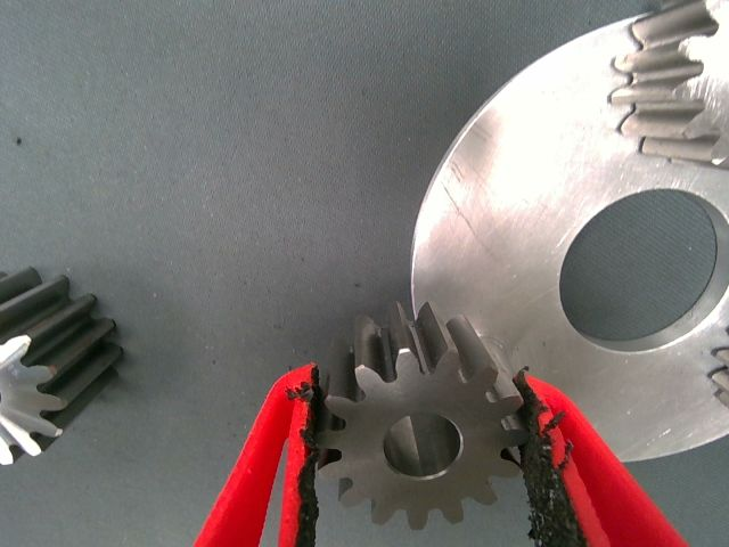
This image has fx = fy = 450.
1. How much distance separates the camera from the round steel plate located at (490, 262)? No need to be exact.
About 13 cm.
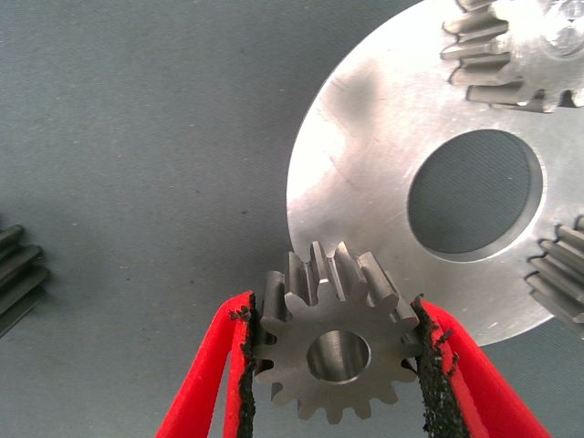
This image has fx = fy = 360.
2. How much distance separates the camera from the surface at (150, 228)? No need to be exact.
About 13 cm.
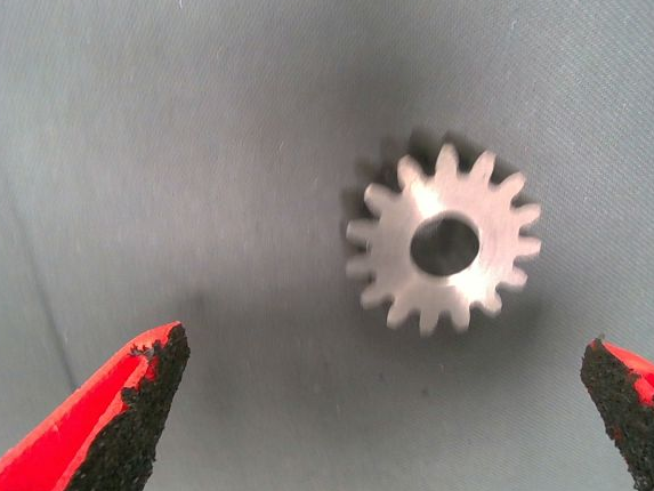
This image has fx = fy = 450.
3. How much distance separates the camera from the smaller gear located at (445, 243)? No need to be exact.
About 10 cm.
